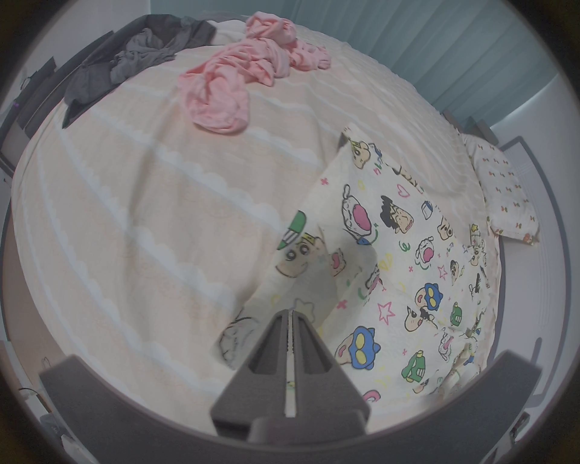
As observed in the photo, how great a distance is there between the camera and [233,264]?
0.121 metres

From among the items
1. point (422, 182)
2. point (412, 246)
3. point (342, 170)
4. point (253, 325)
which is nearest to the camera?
point (253, 325)

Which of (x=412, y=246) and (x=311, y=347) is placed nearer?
(x=311, y=347)

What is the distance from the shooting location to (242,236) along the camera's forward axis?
0.419ft

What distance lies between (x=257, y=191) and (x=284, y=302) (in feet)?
0.321

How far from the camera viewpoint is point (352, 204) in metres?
0.148

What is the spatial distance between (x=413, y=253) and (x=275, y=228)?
0.584 feet

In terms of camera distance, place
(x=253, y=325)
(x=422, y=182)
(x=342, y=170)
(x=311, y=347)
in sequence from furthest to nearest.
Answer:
(x=422, y=182) > (x=342, y=170) > (x=253, y=325) > (x=311, y=347)

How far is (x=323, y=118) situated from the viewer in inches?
7.35

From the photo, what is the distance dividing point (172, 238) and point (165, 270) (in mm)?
27

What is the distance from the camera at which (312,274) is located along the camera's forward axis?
12.5cm

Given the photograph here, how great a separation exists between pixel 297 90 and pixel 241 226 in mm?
239

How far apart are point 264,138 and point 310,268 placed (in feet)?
0.470

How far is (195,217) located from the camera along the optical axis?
0.122 metres

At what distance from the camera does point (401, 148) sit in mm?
224

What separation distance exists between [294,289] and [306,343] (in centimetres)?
5.4

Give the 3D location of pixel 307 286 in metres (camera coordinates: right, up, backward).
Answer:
(0.015, -0.043, -0.121)

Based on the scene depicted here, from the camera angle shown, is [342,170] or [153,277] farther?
[342,170]

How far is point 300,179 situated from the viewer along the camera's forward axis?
0.148 m

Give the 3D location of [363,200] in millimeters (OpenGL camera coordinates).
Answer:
(79, 34, -156)

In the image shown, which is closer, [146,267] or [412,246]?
[146,267]

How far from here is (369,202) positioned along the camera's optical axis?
0.157 meters

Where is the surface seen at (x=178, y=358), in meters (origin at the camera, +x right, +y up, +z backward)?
(-0.089, -0.102, -0.088)
